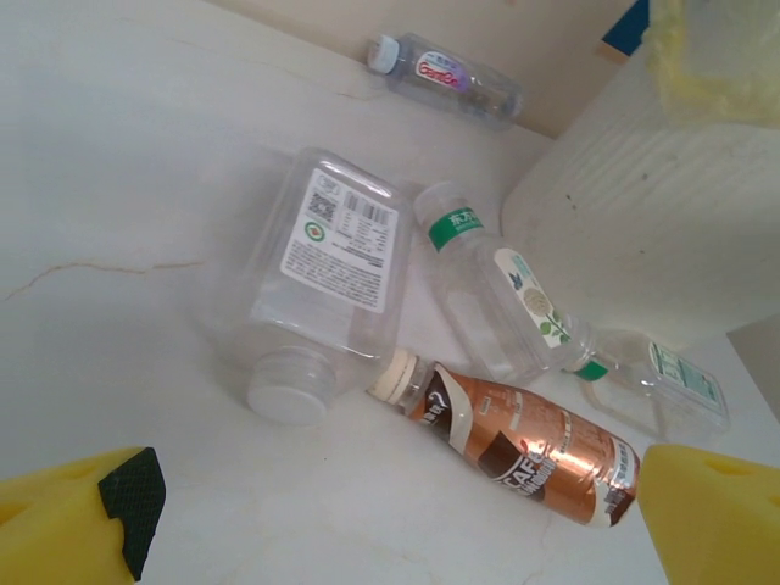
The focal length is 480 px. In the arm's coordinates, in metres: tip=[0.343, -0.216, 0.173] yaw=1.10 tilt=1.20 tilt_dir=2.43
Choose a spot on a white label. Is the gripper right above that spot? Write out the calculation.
White label: at (343, 238)
Where the gripper would land: (206, 579)
Error right in the picture ≈ 0.024 m
Error up in the picture ≈ 0.165 m
Picture right, in the arm's axes = (cos(yaw), sin(yaw)) = (cos(1.10), sin(1.10)) = (0.454, 0.891)
Picture up, in the arm's axes = (-sin(yaw), cos(yaw)) = (-0.891, 0.454)
Move = error right · picture right + error up · picture up = 0.024 · (0.454, 0.891) + 0.165 · (-0.891, 0.454) = (-0.136, 0.096) m
Goal = tip + move = (0.343, -0.216) + (-0.136, 0.096) = (0.207, -0.120) m
Length of the move = √((-0.136)² + 0.096²) = 0.166 m
Lined up (within 0.02 m)? 0.166 ≥ 0.02, so no
